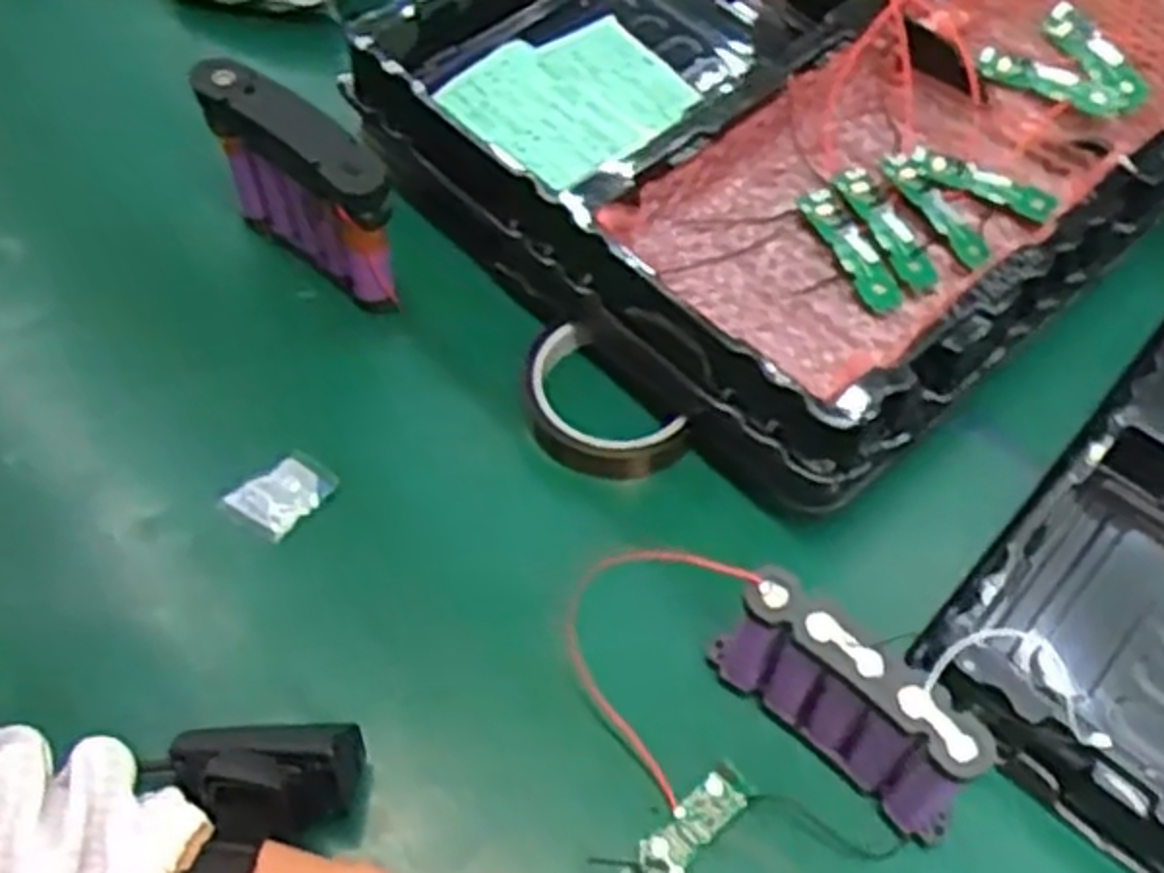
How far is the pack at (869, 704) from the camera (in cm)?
48.4
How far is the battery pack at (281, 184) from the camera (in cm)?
61.3
